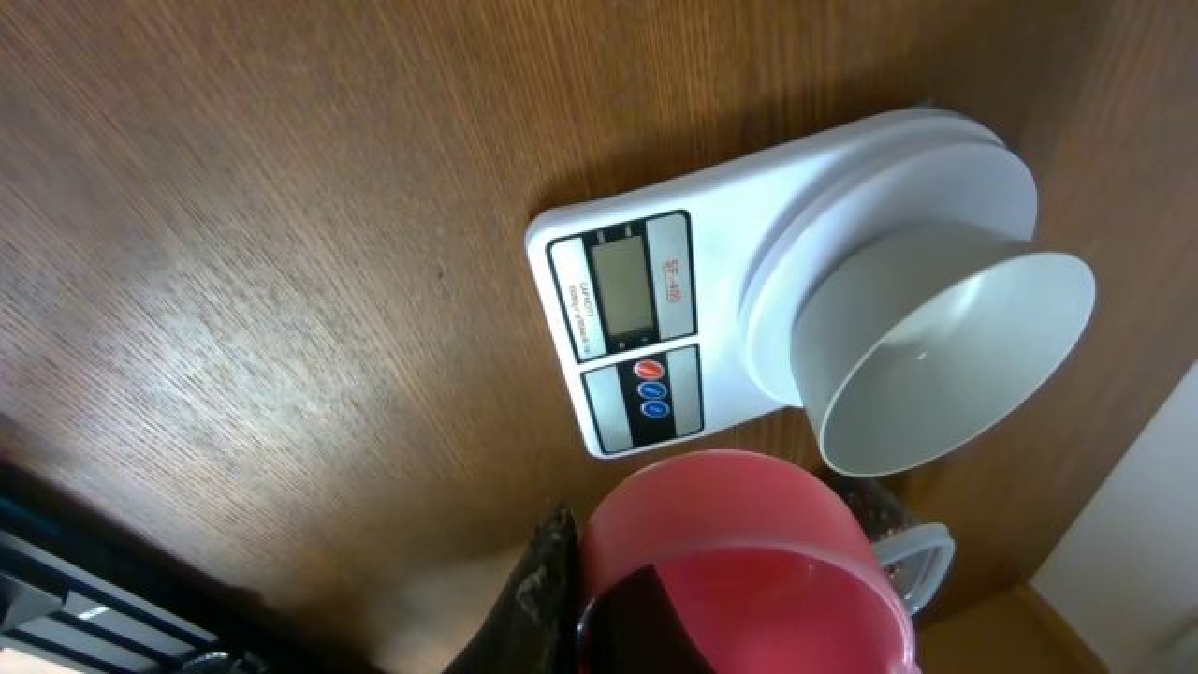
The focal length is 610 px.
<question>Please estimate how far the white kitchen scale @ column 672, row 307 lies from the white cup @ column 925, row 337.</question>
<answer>0.131 meters.</answer>
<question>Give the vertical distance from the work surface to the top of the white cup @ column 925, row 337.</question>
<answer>0.087 meters.</answer>
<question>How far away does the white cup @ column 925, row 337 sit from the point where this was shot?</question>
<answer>0.292 meters.</answer>
